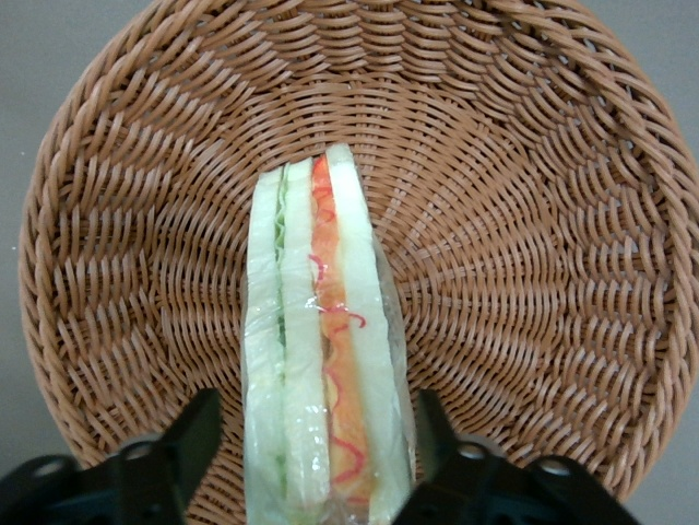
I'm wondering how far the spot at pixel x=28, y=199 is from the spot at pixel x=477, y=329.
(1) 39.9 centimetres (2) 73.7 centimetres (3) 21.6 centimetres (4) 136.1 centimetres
(3) 21.6 centimetres
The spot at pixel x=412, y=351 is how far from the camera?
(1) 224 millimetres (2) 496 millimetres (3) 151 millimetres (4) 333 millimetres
(1) 224 millimetres
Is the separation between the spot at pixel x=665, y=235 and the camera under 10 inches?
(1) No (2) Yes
(2) Yes
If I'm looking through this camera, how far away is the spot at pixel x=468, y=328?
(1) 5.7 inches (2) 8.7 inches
(2) 8.7 inches
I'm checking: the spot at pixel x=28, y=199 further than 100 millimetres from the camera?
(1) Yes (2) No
(1) Yes
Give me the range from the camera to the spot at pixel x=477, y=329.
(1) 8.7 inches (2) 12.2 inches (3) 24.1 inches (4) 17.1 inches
(1) 8.7 inches
